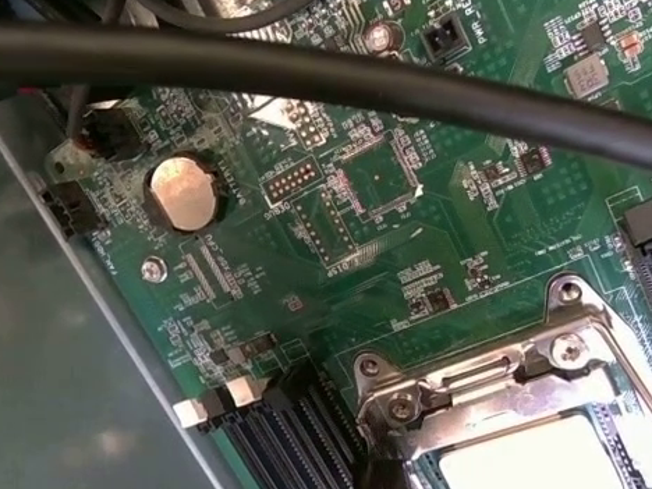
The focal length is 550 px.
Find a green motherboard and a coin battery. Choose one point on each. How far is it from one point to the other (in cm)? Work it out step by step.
Green motherboard: at (351, 231), depth ≈ 14.4 cm
Coin battery: at (184, 191), depth ≈ 14.7 cm
Offset across the image ≈ 4.6 cm
Depth offset = 14.7 - 14.4 = 0.3 cm
Distance = √(offset across the image² + depth offset²) = √(4.6² + 0.3²) = 4.6 cm
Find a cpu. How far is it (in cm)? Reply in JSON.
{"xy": [534, 478], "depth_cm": 14.6}
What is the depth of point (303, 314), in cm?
15.7
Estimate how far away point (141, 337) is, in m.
0.173
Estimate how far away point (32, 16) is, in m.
0.159
